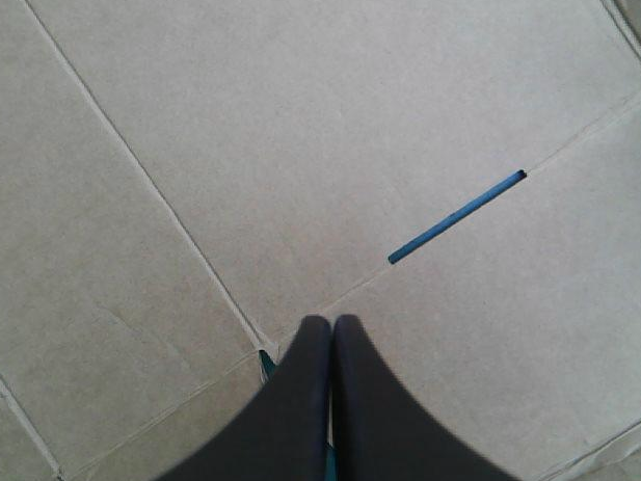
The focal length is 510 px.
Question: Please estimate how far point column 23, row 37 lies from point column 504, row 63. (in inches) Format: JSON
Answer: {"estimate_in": 7.2}

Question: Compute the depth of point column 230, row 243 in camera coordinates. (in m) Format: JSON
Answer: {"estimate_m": 0.201}

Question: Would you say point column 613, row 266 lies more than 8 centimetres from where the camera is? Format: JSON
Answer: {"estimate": true}

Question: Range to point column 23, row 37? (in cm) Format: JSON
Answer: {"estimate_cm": 19.7}

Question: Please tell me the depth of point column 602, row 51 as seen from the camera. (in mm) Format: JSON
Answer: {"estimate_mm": 185}

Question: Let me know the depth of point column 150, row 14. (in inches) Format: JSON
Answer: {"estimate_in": 7.6}

